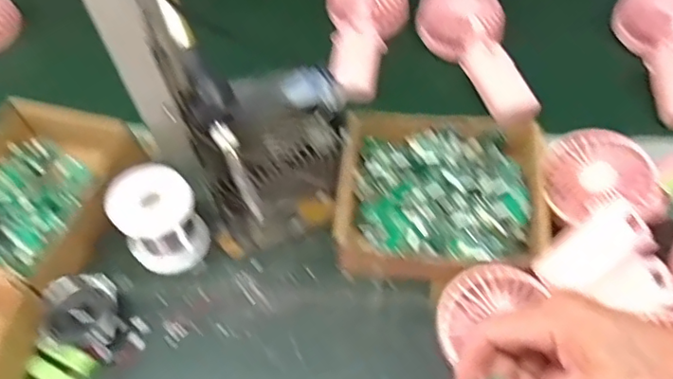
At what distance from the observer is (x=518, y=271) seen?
1.410 feet

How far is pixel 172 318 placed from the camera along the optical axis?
47.2 centimetres

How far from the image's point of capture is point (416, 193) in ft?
1.615

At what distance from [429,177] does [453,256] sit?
3.15 inches

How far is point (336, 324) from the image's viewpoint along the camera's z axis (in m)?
0.461

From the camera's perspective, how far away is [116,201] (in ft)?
1.520

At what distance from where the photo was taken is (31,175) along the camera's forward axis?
543 millimetres

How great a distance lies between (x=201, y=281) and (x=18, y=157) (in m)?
0.231

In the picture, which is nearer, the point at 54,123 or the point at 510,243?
the point at 510,243

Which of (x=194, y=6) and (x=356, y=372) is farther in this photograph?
(x=194, y=6)

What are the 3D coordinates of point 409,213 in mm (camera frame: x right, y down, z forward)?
(62, 21, 484)

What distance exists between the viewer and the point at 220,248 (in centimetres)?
50.4

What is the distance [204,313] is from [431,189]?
218 mm

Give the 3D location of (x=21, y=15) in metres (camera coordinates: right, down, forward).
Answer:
(-0.399, -0.220, 0.723)

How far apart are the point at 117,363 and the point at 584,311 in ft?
1.140

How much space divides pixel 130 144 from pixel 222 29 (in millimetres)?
353

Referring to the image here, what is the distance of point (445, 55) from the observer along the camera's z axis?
2.054ft

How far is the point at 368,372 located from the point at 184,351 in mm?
147

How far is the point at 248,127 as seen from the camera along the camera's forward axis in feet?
1.505

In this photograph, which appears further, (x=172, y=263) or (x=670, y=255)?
(x=172, y=263)

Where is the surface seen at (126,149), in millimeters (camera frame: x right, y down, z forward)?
(-195, -37, 530)

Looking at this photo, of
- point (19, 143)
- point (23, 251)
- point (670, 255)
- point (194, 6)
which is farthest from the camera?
point (194, 6)

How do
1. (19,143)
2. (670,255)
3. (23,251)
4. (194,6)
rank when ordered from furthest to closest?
(194,6) > (19,143) > (23,251) > (670,255)
